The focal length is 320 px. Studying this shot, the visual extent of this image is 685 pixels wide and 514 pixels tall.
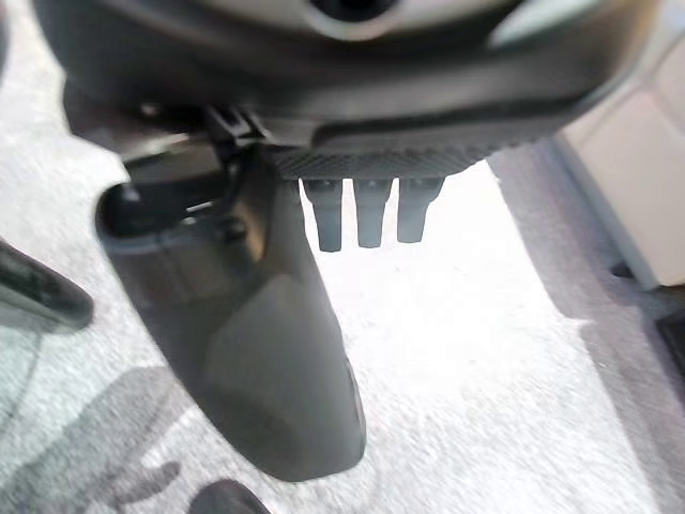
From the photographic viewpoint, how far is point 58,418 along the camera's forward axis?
0.404 m

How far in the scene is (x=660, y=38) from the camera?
430mm

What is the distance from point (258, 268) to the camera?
0.182 ft

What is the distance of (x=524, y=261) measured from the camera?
586 millimetres

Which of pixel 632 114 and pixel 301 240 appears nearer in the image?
pixel 301 240

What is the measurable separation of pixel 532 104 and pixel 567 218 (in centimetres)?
75.6

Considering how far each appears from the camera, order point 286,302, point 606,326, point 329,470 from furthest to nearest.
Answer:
1. point 606,326
2. point 329,470
3. point 286,302

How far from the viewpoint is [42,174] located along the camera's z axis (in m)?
0.553

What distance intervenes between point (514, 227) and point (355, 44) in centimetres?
67.9

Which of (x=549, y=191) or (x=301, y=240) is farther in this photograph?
(x=549, y=191)

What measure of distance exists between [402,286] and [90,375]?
46.6cm

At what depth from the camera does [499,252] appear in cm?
59.2

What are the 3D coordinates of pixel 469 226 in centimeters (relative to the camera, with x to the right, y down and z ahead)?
(24.5, -7.8, 61.7)

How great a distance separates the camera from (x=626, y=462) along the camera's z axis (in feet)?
1.409

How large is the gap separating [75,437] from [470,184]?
0.775 metres

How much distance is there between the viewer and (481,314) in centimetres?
52.1

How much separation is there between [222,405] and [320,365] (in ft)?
0.072

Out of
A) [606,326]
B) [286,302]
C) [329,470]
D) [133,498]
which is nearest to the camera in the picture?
[286,302]

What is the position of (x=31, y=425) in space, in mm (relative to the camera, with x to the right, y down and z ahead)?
(-392, 200, 397)

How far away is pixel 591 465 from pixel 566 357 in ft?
0.481

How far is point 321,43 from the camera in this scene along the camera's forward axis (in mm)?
40

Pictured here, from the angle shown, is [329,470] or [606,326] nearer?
[329,470]

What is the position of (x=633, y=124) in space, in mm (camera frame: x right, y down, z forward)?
(442, -216, 481)
